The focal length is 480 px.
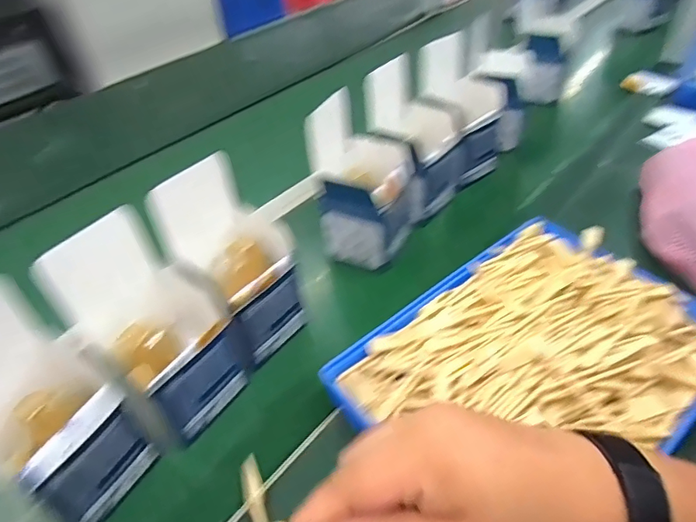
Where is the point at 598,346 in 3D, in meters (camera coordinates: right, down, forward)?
(0.215, 0.073, 0.408)

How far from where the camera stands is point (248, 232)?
1.597 ft

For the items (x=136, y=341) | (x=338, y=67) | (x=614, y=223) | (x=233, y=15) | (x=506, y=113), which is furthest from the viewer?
(x=233, y=15)

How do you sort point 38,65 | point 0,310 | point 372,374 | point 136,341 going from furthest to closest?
point 38,65 > point 372,374 > point 136,341 > point 0,310

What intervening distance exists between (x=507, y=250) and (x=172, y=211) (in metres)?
0.342

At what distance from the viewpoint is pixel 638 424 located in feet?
1.251

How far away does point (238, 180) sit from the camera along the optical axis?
1.461 metres

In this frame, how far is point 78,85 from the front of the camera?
2033 mm

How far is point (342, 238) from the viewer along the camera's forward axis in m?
0.569

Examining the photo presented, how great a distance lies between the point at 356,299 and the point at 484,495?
1.407ft

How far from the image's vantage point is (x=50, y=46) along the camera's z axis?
192.4cm

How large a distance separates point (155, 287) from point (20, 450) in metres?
0.154

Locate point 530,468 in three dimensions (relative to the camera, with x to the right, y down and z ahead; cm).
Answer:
(8.0, 9.1, 21.0)

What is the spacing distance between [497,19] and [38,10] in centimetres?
171.5

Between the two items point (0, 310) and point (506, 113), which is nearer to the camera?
point (0, 310)

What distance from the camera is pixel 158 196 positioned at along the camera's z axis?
0.408 metres

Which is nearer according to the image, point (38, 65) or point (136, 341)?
point (136, 341)

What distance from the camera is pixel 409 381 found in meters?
0.430

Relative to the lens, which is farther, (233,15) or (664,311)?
(233,15)

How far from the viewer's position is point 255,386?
496mm

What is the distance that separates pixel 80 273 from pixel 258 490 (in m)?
0.220

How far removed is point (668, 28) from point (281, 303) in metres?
1.118

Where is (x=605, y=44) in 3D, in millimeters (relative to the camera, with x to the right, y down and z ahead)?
(630, -529, 1165)
